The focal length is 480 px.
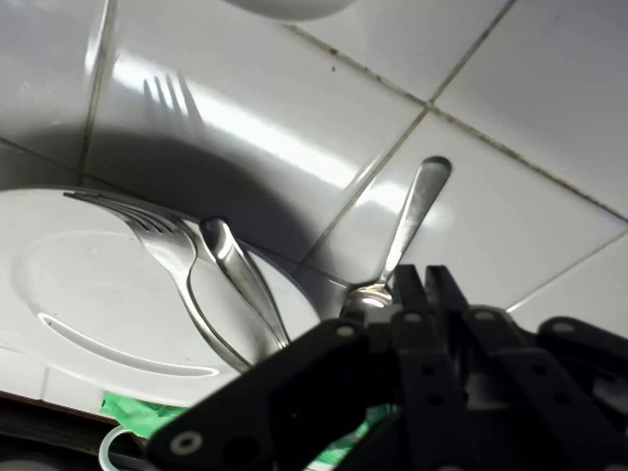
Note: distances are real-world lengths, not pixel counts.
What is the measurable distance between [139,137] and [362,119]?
0.308 ft

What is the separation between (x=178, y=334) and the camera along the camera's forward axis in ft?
0.966

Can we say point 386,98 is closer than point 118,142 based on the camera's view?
Yes

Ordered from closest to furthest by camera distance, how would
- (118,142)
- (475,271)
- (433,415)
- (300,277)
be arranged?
(433,415)
(118,142)
(475,271)
(300,277)

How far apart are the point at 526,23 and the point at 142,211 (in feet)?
0.508

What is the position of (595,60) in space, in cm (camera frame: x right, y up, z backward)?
(9.1, 5.7, -15.2)

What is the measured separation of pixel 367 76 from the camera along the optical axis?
0.168 m

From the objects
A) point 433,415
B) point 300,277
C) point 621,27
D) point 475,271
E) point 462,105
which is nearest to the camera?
point 433,415

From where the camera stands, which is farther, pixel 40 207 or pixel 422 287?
pixel 40 207

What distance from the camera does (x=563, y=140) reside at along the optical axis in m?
0.175

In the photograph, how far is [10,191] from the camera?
0.201m

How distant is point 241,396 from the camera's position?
0.097 meters

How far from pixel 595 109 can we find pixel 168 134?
0.534 ft

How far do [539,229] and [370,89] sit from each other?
102 millimetres

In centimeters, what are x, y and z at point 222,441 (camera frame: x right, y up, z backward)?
(-1.6, -3.7, -8.6)

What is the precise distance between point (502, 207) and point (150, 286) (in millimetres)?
183

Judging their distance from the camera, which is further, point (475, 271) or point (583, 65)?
point (475, 271)

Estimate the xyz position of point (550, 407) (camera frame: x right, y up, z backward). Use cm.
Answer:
(4.3, -3.1, -8.5)

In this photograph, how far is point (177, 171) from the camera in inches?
8.47

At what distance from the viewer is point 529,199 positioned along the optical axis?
19.8 cm

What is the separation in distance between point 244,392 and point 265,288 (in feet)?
0.407

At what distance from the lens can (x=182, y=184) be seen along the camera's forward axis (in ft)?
0.724

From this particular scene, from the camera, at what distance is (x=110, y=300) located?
0.906 ft
